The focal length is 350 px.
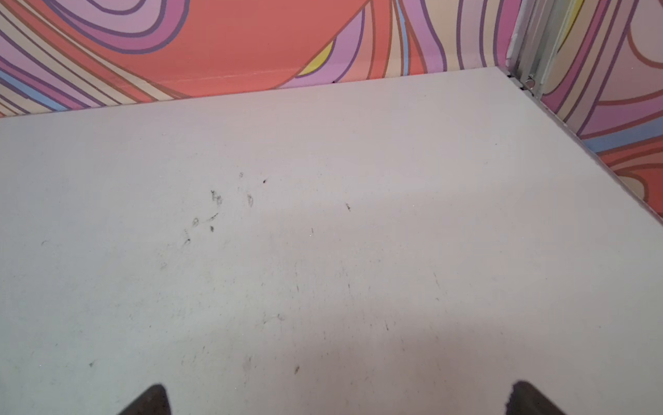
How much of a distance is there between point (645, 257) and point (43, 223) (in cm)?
42.3

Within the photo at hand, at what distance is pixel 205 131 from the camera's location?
13.58 inches

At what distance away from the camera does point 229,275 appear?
22.8 centimetres

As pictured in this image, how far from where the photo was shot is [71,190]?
11.48 inches

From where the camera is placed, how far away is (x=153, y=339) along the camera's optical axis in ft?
0.657

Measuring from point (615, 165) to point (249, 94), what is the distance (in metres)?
0.373

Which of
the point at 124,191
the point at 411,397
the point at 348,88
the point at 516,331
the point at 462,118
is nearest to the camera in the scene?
the point at 411,397

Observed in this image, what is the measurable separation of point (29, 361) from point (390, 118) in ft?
1.031

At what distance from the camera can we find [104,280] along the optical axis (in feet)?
0.750

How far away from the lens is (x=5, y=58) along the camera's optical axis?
1.251 ft

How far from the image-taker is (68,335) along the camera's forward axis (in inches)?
8.03

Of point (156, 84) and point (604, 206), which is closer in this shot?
point (604, 206)

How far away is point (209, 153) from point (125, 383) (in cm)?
18.7

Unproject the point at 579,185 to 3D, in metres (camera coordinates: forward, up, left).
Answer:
(0.271, 0.016, -0.200)

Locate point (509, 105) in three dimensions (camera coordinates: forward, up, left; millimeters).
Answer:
(353, 99, -186)

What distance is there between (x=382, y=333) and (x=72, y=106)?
1.417 ft

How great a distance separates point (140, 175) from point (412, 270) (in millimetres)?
236

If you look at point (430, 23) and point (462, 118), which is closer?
point (462, 118)

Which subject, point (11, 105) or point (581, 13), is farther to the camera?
point (11, 105)

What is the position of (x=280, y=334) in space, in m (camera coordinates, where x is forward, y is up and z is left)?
(0.198, -0.066, 0.028)

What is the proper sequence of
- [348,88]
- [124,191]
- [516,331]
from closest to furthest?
[516,331], [124,191], [348,88]

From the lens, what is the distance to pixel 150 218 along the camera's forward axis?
0.872ft

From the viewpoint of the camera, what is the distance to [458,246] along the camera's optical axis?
23.5 cm
